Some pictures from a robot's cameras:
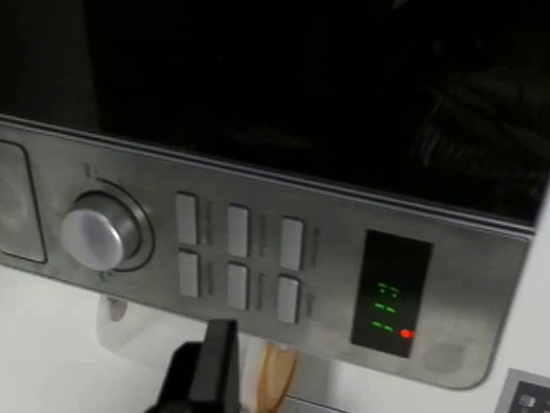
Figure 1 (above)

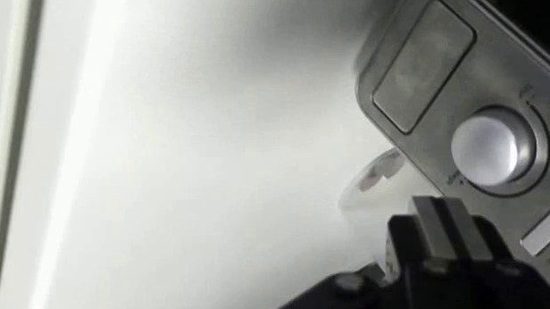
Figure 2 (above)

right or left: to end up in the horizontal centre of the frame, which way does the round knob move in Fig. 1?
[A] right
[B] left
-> [A]
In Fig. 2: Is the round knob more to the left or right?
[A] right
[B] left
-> [A]
